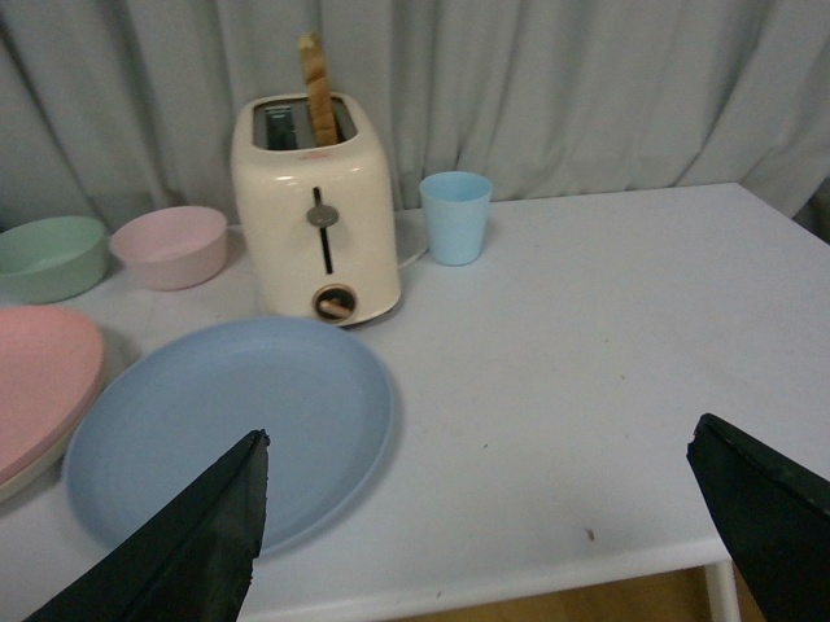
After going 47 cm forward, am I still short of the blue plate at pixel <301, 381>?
No.
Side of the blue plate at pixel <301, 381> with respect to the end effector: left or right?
Compared with the jaws, the blue plate at pixel <301, 381> is off to the left.
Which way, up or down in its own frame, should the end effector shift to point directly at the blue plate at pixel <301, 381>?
In gripper coordinates, the vertical direction toward the blue plate at pixel <301, 381> is down.
